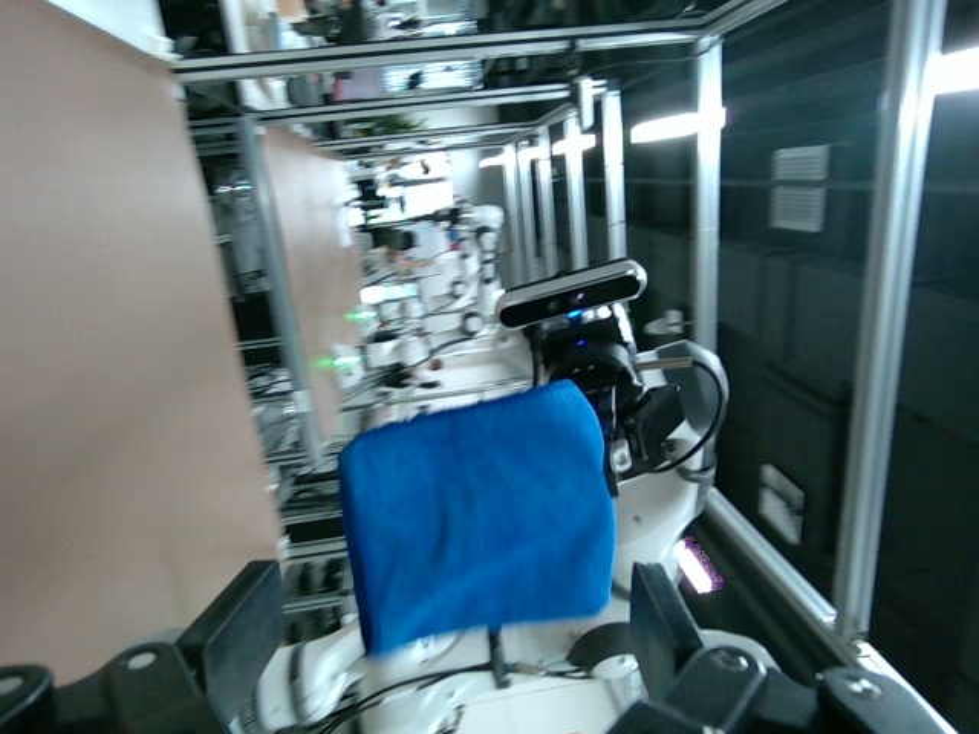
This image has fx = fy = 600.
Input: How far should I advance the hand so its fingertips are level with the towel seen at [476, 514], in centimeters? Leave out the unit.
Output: 10.9
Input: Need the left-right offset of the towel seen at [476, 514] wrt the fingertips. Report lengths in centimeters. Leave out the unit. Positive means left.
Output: -0.2
